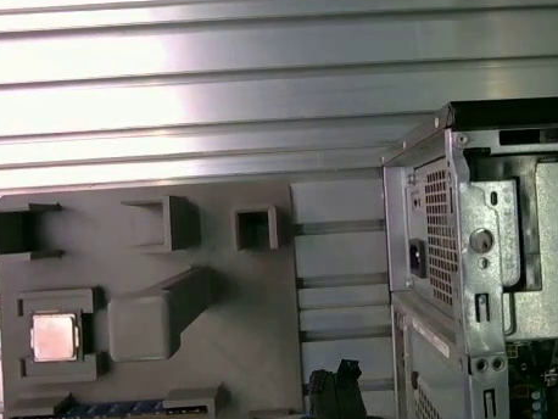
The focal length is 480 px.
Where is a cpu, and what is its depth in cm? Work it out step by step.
Pixel: (55, 338)
Edges: (55, 313), (55, 361)
Size in the image = 361 - 313 = 48 px
Physical size ≈ 3.4 cm
Depth = focal length · physical size / size in the image = 480 · 3.4 / 48 = 34.0 cm
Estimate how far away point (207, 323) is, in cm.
35.6
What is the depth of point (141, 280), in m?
0.36
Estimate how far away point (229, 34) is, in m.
0.37
